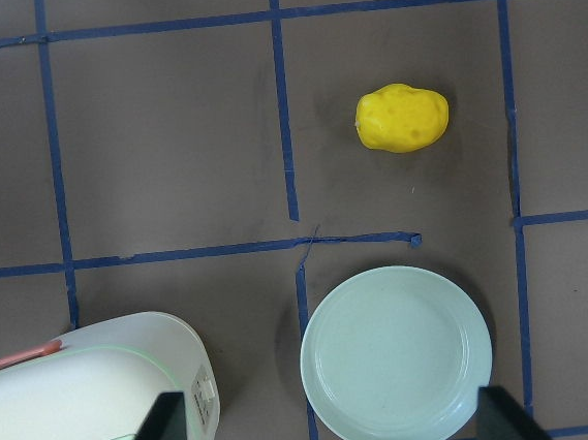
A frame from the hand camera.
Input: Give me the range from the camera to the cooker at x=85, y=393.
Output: 0.336 m
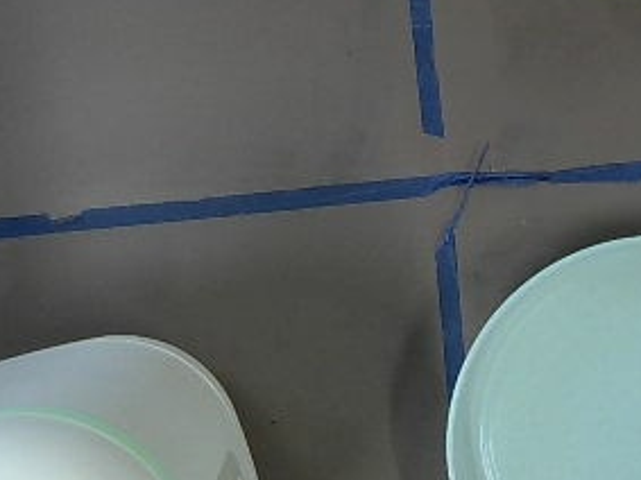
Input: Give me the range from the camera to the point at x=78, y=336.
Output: 0.536 m
